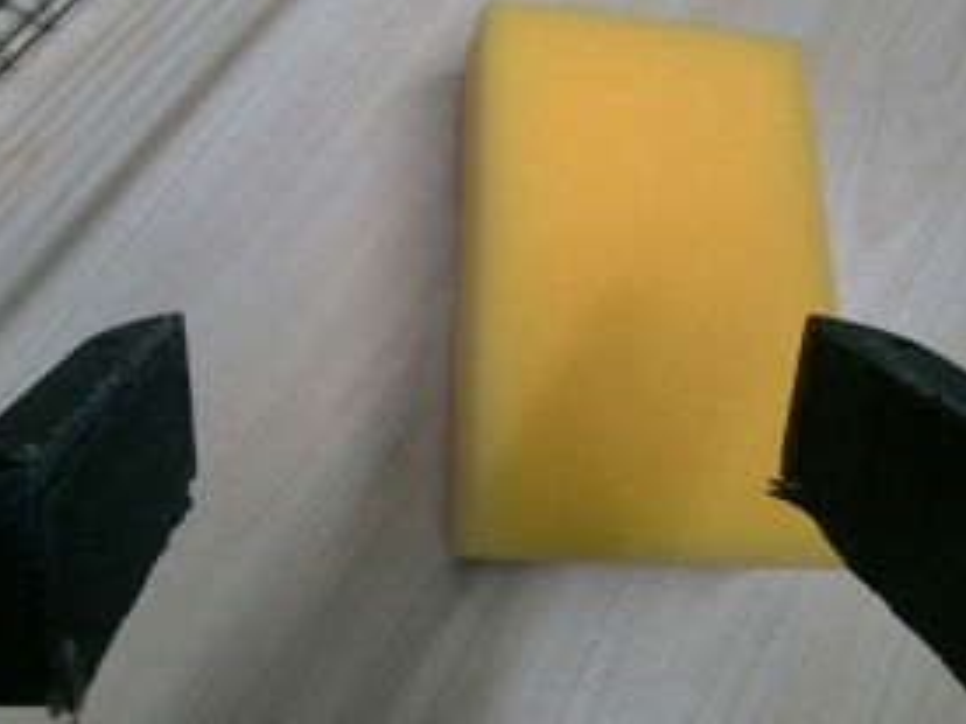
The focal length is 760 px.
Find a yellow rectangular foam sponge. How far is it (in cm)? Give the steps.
Position in the image: (649, 271)
Edges: (644, 559), (659, 21)
Apparent span = √((659 - 644)² + (559 - 21)²) = 538 px
True span ≈ 10.8 cm
Distance from the camera = focal length · true span / apparent span = 760 · 10.8 / 538 = 15.3 cm
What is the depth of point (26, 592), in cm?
6.3
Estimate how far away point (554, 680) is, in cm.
14.6
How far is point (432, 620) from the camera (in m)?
0.146
